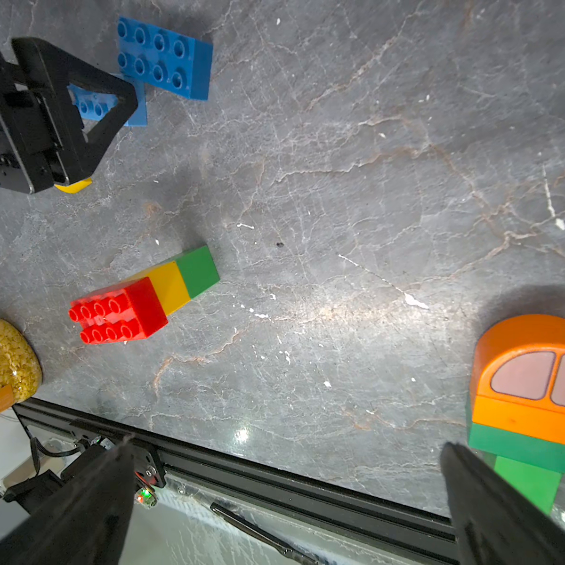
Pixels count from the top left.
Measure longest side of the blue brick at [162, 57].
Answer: It comes to about 7cm.
